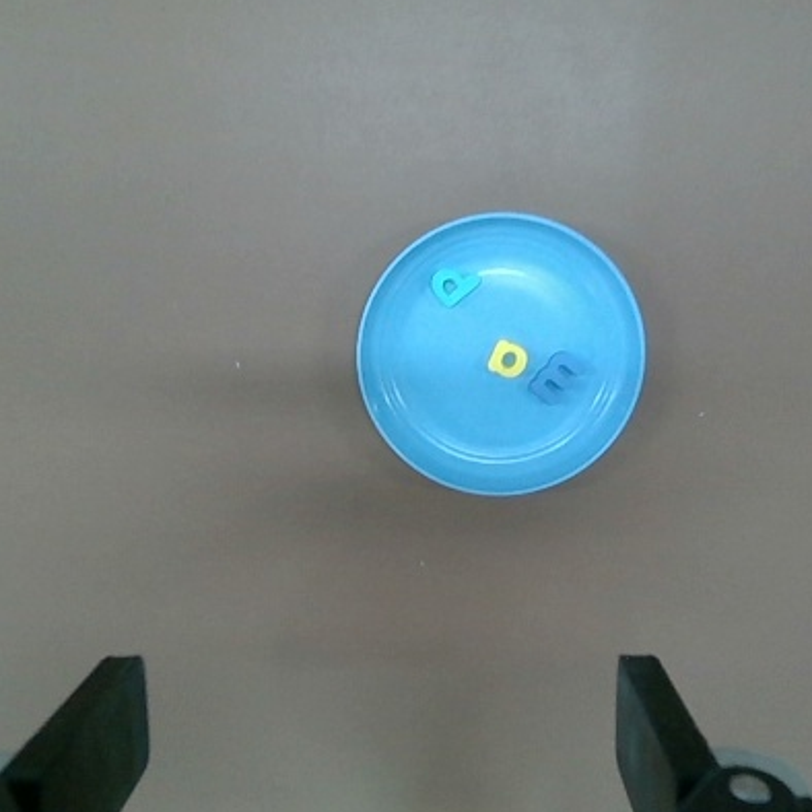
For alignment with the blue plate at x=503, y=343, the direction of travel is right.
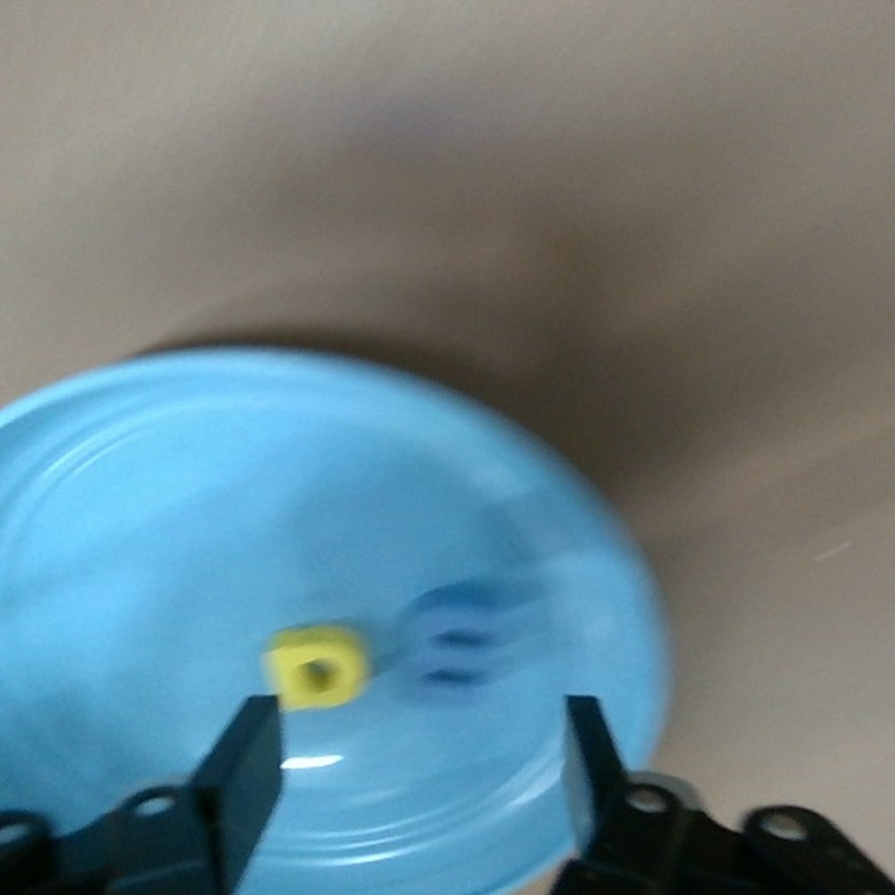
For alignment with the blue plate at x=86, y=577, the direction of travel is left.
